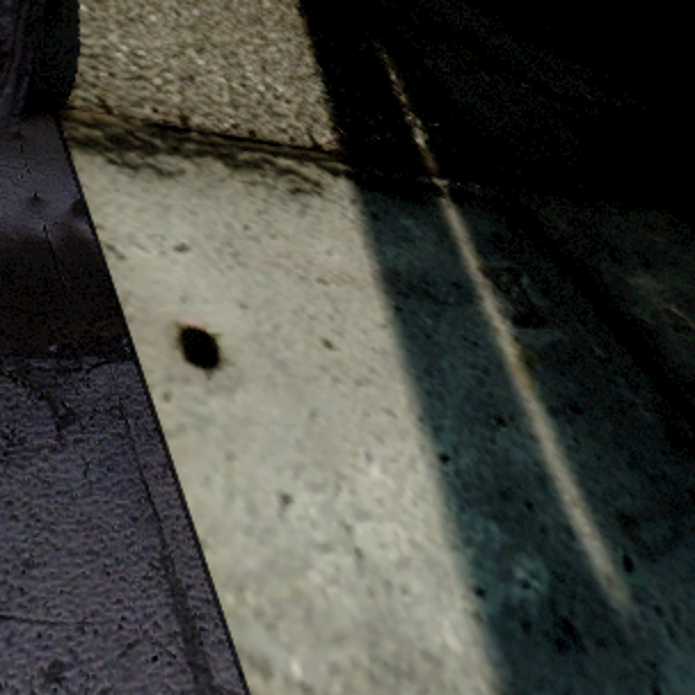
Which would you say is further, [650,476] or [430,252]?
[430,252]

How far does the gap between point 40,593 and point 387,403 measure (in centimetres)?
129

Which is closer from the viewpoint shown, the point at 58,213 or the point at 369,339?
the point at 58,213

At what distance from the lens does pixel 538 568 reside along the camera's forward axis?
2.25 meters

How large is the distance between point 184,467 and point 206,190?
49.6 inches

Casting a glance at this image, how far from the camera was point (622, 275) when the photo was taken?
402cm

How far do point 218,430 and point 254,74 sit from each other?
2233 mm

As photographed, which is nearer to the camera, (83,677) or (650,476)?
(83,677)

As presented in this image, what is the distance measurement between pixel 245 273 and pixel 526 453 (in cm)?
115

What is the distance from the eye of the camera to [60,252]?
6.80ft

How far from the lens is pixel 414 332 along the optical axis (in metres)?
2.76

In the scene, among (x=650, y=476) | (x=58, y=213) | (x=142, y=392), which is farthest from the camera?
(x=650, y=476)

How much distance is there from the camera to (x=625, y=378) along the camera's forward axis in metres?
3.29

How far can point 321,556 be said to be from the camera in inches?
74.2

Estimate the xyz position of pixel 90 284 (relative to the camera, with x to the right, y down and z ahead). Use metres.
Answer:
(-0.75, -0.18, 2.05)

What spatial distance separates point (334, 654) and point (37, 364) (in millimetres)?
1018

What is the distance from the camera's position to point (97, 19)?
10.5ft

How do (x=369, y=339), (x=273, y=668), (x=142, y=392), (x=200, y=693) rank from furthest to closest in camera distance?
1. (x=369, y=339)
2. (x=142, y=392)
3. (x=273, y=668)
4. (x=200, y=693)

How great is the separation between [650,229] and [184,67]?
9.73 ft

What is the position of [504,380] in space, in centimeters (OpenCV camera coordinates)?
(57, 13, 283)

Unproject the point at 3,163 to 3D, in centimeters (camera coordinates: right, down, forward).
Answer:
(-109, -58, 221)

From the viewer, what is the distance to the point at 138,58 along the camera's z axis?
3.15 meters

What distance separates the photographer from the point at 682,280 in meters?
4.37
